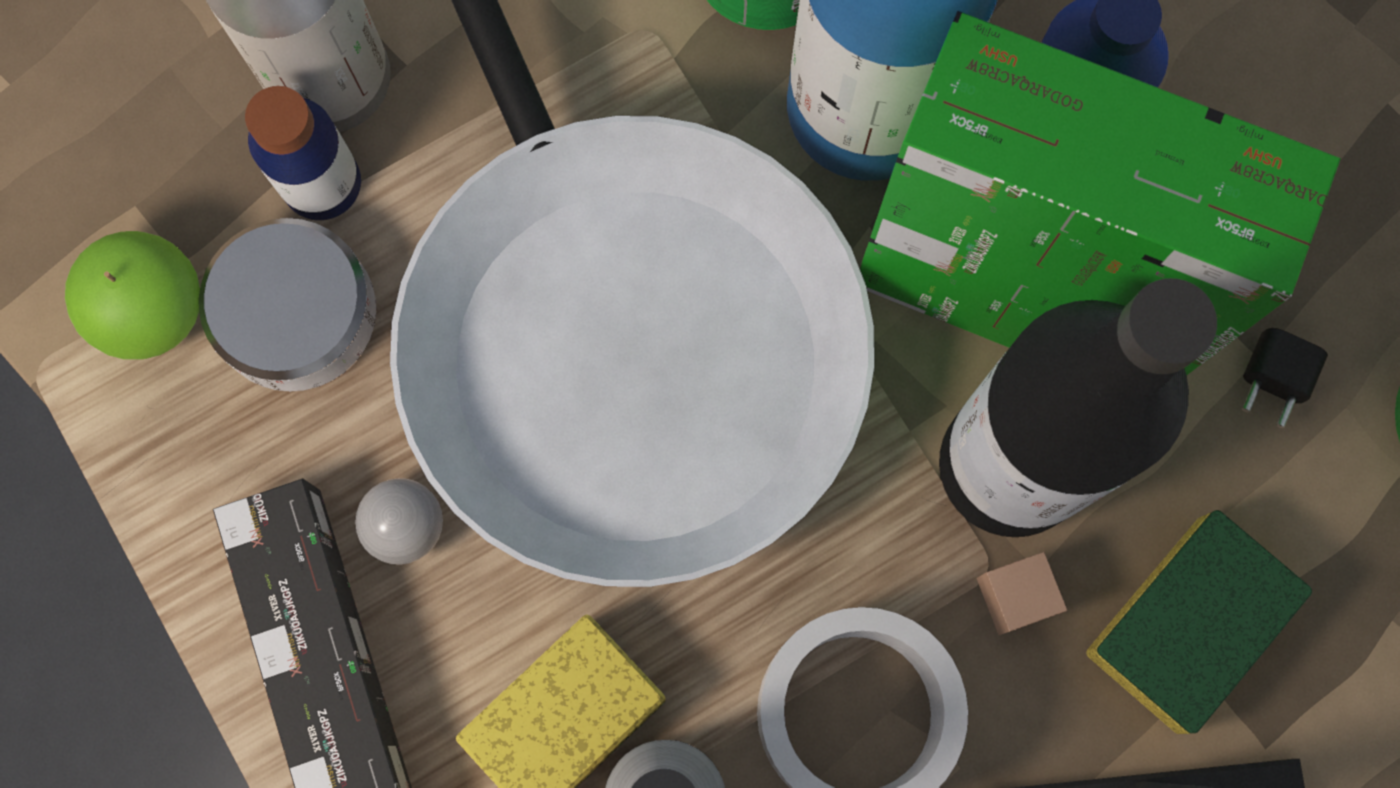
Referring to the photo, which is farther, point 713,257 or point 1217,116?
point 713,257

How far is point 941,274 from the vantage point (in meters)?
0.816

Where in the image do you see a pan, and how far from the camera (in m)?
[627,341], 0.881 m

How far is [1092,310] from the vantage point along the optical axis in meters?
0.672

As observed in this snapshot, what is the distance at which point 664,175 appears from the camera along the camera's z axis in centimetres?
88.7

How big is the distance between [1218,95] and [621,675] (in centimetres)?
44.6

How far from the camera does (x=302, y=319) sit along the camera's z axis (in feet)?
2.792

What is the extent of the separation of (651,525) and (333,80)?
27.5 cm

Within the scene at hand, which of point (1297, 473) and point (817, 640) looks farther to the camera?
point (1297, 473)

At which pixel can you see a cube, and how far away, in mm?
(1021, 593), 828 mm

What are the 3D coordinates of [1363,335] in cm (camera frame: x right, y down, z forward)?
(34.8, -3.1, 88.7)

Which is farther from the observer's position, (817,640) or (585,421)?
(585,421)

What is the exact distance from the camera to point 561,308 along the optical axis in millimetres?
884

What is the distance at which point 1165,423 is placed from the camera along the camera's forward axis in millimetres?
663

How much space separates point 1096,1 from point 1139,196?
0.164 metres

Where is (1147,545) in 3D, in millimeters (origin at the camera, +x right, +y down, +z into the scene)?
(229, 77, 865)

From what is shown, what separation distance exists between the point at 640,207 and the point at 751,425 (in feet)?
0.430

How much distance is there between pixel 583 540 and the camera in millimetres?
853

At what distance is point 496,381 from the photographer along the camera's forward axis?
0.876 meters
